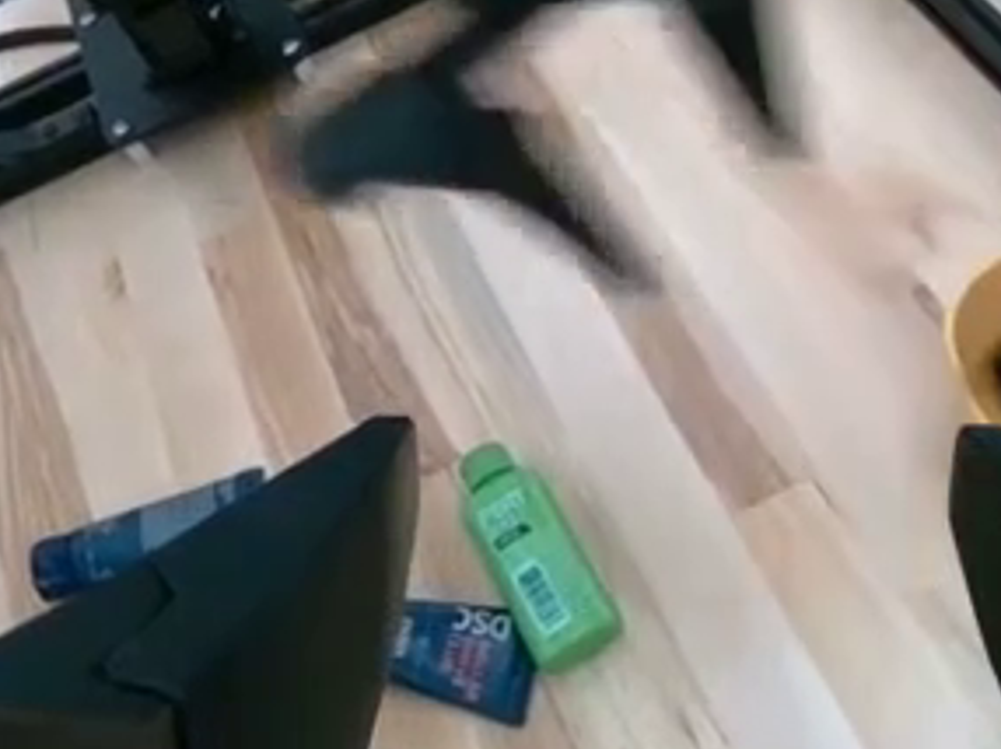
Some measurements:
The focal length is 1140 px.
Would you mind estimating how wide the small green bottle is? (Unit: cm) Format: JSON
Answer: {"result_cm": 3.4}
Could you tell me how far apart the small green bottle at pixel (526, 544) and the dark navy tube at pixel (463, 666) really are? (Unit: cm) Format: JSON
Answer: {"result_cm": 5.4}
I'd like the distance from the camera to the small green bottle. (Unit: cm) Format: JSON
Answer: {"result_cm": 46.4}
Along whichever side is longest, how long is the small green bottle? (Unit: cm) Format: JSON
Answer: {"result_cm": 10.1}
